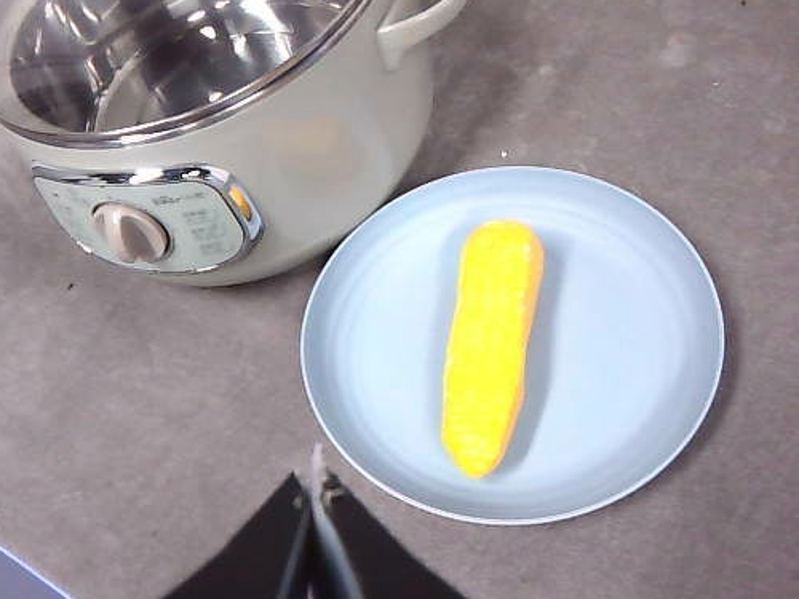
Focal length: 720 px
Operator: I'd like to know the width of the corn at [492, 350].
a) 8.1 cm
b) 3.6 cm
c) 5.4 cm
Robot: b
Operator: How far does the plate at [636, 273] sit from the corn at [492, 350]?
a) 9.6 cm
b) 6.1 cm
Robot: a
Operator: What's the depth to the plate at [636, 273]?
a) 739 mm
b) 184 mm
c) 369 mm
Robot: c
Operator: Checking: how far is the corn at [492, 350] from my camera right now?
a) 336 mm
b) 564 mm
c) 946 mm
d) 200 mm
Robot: a
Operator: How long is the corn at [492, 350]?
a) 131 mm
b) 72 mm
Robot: a
